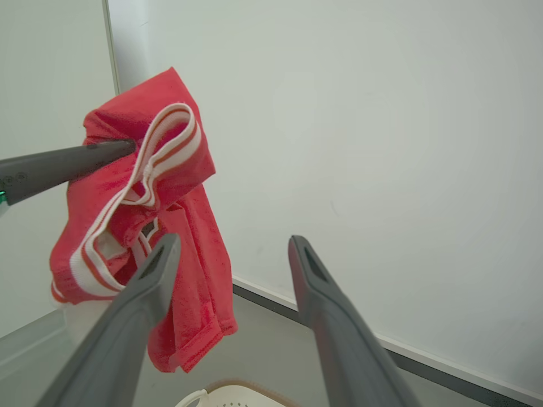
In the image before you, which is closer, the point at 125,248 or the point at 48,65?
the point at 125,248

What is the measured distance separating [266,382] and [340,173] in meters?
0.509

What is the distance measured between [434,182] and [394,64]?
0.225 m

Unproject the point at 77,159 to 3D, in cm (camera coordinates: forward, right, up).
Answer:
(15.1, -11.4, 2.7)

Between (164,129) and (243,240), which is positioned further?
(243,240)

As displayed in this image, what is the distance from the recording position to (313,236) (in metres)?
0.704

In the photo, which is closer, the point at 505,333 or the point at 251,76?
the point at 505,333

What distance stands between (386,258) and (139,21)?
37.15 inches

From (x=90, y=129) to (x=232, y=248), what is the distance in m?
0.721

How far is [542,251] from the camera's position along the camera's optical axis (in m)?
0.477

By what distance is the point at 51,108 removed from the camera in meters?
0.599

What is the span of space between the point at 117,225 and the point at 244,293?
0.796 meters

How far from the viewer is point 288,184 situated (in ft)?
2.304

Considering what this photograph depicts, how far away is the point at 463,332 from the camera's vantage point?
576 millimetres

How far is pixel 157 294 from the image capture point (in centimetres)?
7.9

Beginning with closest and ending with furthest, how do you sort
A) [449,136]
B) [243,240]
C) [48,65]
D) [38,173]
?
[38,173] → [449,136] → [48,65] → [243,240]

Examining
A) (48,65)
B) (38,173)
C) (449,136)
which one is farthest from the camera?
(48,65)

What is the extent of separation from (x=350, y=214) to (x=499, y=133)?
28.3 centimetres

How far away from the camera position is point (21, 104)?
54.6cm

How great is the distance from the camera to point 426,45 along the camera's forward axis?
492mm

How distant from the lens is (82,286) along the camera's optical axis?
12.6cm

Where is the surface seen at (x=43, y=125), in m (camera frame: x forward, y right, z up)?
(0.587, -0.532, 0.187)

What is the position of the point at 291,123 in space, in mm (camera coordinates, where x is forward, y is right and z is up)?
(656, 43, 183)
